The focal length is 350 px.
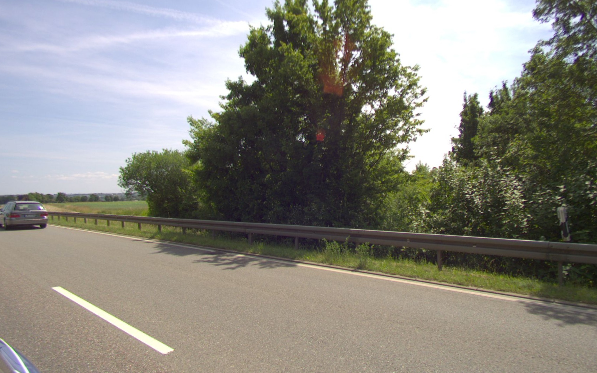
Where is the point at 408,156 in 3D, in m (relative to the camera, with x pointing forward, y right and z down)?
(14.00, 4.40, -1.18)

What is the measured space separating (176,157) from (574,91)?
32.5 m

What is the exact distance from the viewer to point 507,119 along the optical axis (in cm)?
1971

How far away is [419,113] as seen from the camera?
1179cm

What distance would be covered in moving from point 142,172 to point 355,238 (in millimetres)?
32749

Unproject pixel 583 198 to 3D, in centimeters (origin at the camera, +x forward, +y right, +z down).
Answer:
(729, 595, 25)

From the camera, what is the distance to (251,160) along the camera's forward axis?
553 inches

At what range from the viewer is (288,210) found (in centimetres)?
1321

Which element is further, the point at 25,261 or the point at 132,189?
the point at 132,189

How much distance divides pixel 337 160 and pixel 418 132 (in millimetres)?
3324

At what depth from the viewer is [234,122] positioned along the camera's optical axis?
1283 centimetres

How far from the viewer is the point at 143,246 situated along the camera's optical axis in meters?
11.4

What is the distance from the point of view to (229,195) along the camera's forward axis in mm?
15497

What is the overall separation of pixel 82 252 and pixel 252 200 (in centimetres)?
620

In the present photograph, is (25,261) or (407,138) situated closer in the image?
(25,261)

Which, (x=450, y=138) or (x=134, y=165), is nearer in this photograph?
(x=450, y=138)

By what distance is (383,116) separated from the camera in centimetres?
1142

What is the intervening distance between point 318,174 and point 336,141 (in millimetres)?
1304

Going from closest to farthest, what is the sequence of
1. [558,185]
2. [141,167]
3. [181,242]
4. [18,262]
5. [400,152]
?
[18,262] < [558,185] < [181,242] < [400,152] < [141,167]

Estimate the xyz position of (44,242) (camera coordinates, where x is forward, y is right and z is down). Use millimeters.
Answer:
(12705, -9192, 1980)

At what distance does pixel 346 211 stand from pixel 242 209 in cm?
482

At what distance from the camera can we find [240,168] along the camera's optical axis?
15.0 m

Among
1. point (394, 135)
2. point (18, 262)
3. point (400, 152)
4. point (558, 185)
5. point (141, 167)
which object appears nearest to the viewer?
point (18, 262)
